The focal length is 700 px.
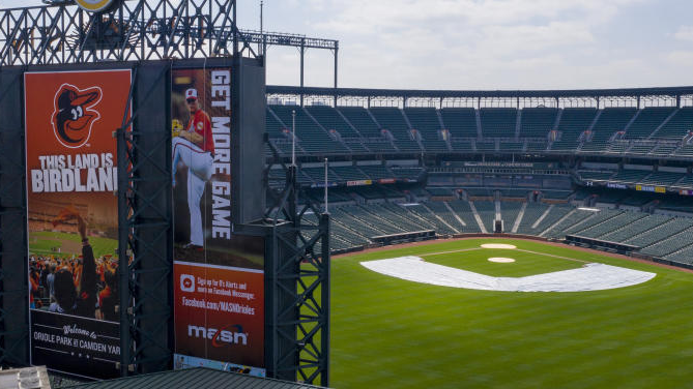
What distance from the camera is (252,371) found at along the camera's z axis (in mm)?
24981

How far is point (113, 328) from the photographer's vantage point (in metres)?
26.2

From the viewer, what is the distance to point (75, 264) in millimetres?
27032

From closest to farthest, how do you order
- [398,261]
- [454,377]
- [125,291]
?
[125,291], [454,377], [398,261]

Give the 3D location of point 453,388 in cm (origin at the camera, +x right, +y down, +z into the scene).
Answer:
(542, 991, 3596)

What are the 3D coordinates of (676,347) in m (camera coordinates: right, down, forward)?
(20.31, 9.41, 44.13)

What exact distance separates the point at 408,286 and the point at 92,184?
37.7 metres

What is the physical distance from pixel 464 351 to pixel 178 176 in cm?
2358

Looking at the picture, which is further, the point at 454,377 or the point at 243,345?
the point at 454,377

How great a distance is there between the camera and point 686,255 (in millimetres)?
73430

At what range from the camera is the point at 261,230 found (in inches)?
968

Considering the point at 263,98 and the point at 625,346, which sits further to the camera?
the point at 625,346

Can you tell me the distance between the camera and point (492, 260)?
7277 cm

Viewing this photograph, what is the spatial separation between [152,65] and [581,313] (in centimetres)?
3816

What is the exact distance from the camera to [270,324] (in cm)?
2461

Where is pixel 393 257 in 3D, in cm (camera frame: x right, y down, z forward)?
(486, 659, 7367)

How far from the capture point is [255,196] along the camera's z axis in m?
25.7

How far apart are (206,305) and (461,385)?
54.2ft

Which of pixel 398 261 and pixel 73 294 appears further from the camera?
pixel 398 261

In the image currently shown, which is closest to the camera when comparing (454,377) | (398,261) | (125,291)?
(125,291)

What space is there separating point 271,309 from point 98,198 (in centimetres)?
827

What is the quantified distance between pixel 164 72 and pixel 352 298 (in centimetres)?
3281

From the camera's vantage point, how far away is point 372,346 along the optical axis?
42.8m
